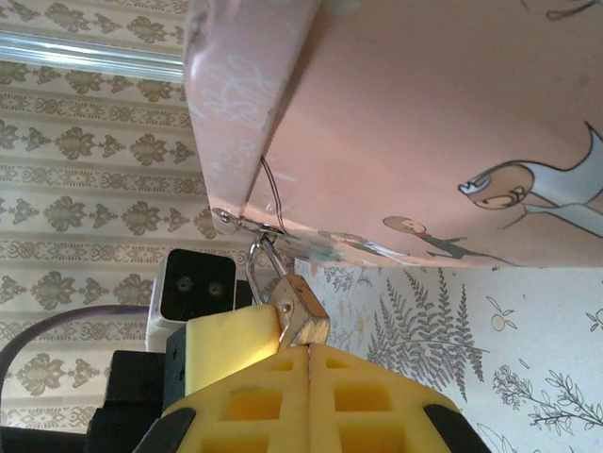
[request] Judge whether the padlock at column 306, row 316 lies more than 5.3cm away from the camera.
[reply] Yes
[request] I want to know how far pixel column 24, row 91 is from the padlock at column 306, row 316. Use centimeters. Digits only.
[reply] 86.1
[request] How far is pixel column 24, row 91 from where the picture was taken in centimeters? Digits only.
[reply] 71.1
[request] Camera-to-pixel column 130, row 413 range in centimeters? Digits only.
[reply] 15.5
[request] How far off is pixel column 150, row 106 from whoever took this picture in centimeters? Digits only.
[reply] 75.9
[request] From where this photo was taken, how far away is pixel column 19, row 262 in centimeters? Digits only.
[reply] 65.2
